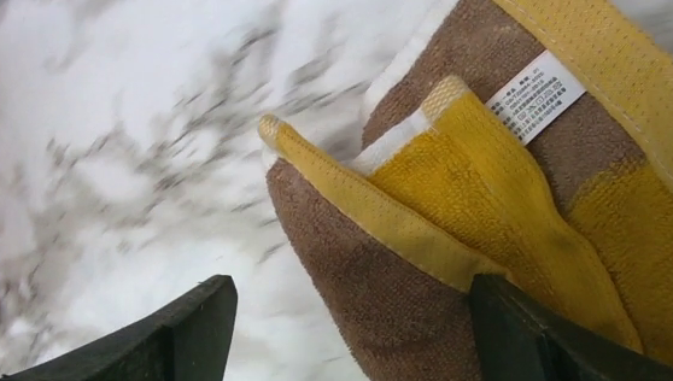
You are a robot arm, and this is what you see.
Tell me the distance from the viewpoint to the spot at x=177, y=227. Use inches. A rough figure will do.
About 9in.

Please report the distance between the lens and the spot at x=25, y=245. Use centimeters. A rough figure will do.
About 29cm.

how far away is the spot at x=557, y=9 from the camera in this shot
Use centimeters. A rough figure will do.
About 13cm.

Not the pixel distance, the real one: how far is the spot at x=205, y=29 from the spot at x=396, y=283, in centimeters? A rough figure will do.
About 13cm.

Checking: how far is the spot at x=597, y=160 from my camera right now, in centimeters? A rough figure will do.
About 12cm.

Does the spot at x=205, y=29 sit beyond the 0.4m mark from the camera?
No.

